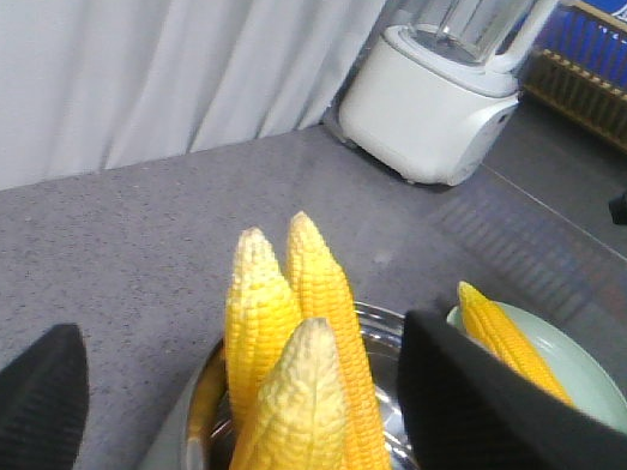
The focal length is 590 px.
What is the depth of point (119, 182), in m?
0.644
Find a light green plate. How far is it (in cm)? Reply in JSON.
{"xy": [595, 393], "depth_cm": 61.3}
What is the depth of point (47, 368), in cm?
9.7
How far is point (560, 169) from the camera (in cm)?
115.8
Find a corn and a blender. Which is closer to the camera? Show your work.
Corn: pixel (288, 449), depth ≈ 23.8 cm
Blender: pixel (432, 97), depth ≈ 79.5 cm
Compare the depths: 23.8 < 79.5
Closer to the camera: corn
